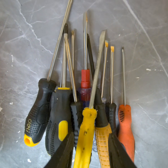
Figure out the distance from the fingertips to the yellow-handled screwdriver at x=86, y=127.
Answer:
1.0 cm
